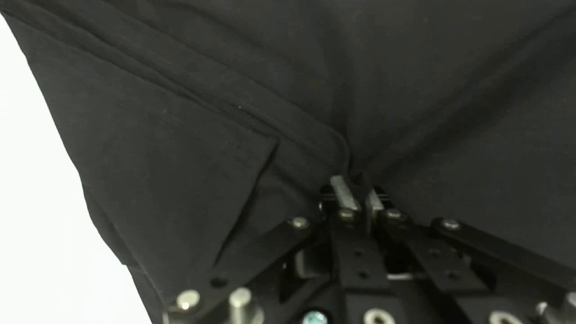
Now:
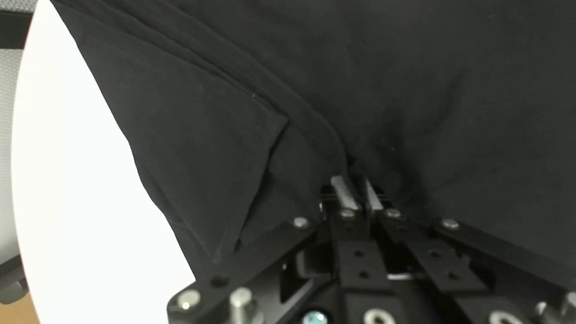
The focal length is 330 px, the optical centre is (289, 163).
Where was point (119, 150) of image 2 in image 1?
[61, 179]
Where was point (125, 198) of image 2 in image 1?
[67, 230]
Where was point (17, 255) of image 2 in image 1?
out of view
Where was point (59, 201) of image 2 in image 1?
out of view
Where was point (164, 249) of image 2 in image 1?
[105, 289]
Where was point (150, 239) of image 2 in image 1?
[91, 277]
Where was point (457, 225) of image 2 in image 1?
on the gripper
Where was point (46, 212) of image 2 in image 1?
out of view
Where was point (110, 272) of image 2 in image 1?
[47, 309]
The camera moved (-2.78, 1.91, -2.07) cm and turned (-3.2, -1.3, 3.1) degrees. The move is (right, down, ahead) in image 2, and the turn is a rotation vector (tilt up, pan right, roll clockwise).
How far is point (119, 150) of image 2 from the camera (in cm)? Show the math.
In image 1: (61, 179)
Lens distortion: small
Without the rotation = (61, 179) rotated by (3.2, 1.3, -3.1) degrees = (73, 172)
Disparity in x = 73 − 119 = -46 px
Pixels from centre = 73 − 289 = -216 px
Depth = (focal length × move right − pixels from centre × move ahead) / disparity = (330 × (-2.78) − (-216) × (-2.07)) / (-46) = (-917.4 − 447.12) / (-46) = -1364.52 / (-46) = 29.7 cm
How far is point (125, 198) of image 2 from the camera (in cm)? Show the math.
In image 1: (67, 230)
Lens distortion: small
Without the rotation = (67, 230) rotated by (3.2, 1.3, -3.1) degrees = (83, 222)
Disparity in x = 83 − 125 = -42 px
Pixels from centre = 83 − 289 = -206 px
Depth = (focal length × move right − pixels from centre × move ahead) / disparity = (330 × (-2.78) − (-206) × (-2.07)) / (-42) = (-917.4 − 426.42) / (-42) = -1343.82 / (-42) = 32.0 cm
